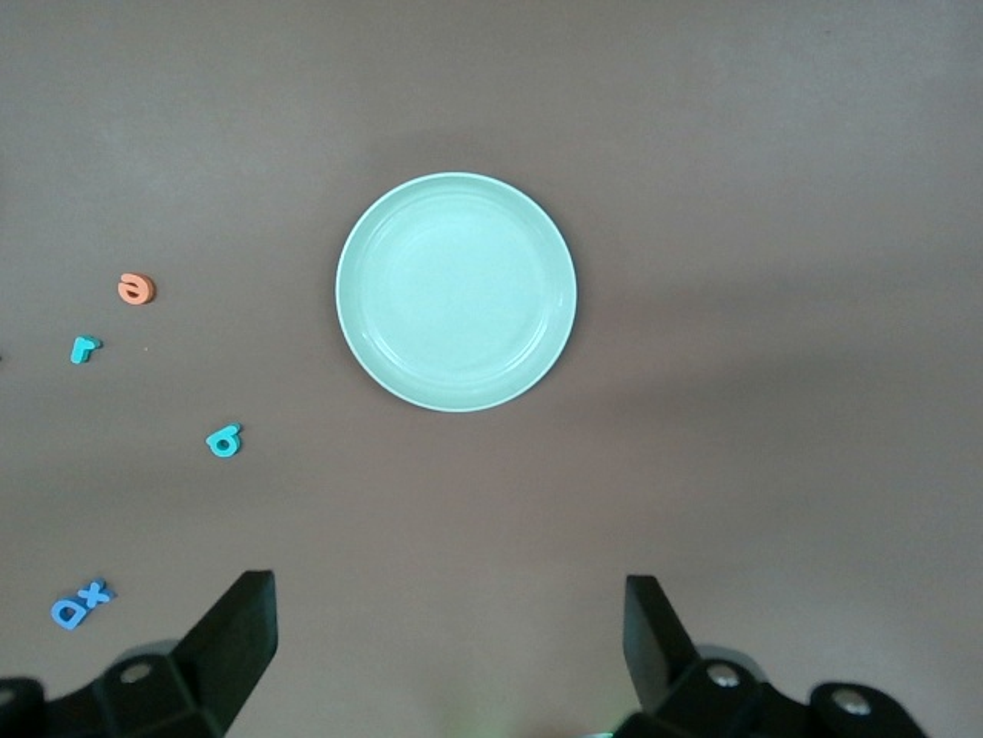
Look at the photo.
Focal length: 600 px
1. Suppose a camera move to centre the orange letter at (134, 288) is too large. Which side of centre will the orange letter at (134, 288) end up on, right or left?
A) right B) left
A)
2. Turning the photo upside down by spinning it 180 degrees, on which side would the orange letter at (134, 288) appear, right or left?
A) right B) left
A)
